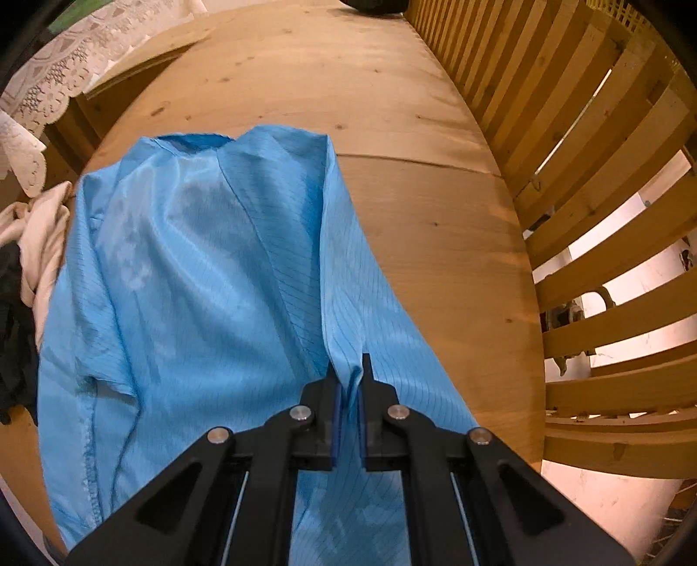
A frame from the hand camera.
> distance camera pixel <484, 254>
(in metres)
Approximately 0.232 metres
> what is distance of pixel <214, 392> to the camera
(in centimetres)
Approximately 13.0 centimetres
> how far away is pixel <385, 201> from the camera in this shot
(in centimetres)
Approximately 24.3 centimetres
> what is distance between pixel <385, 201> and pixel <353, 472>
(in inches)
Approximately 8.7 inches
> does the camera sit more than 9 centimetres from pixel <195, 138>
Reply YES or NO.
YES
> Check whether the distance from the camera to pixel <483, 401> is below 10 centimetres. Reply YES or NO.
NO
